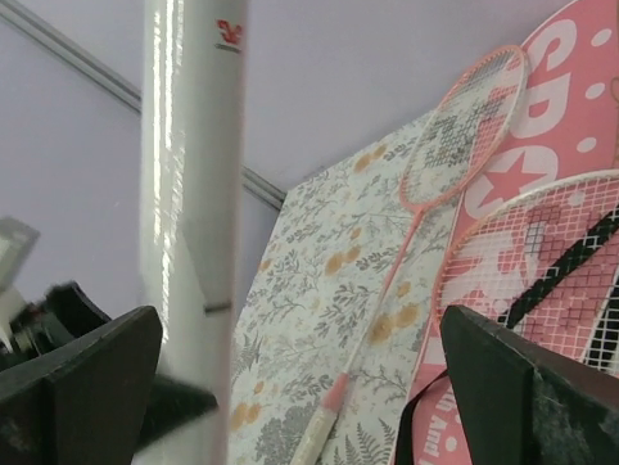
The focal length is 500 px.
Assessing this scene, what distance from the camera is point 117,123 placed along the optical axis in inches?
36.01

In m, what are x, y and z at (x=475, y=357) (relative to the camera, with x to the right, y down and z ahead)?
(0.041, 0.031, 0.122)

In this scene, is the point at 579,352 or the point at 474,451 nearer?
the point at 474,451

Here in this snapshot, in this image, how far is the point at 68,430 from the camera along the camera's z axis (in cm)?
9.2

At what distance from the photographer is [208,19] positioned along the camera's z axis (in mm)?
296

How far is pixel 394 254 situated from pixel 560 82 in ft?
0.87

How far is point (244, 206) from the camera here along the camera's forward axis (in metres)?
1.04

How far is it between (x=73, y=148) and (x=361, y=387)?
0.63 m

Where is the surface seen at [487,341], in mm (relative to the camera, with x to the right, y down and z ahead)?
(41, 25, 115)

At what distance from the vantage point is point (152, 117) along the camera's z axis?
30.6 cm

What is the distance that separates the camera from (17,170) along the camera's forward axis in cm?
78.9

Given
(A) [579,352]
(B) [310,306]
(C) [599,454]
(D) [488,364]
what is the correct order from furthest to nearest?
(B) [310,306] > (A) [579,352] > (D) [488,364] > (C) [599,454]

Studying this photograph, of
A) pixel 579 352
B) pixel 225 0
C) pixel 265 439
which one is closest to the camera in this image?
pixel 225 0

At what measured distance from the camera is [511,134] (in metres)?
0.57

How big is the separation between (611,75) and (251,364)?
1.959 ft

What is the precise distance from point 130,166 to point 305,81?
0.35m

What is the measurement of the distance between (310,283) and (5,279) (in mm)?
516

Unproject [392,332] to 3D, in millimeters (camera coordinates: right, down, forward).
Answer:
(93, 112, 563)

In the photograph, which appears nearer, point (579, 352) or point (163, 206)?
point (163, 206)

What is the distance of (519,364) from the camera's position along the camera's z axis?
9.8 cm

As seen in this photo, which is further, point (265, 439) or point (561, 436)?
point (265, 439)

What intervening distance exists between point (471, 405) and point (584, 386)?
0.04 metres

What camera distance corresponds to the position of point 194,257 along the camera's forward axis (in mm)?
311
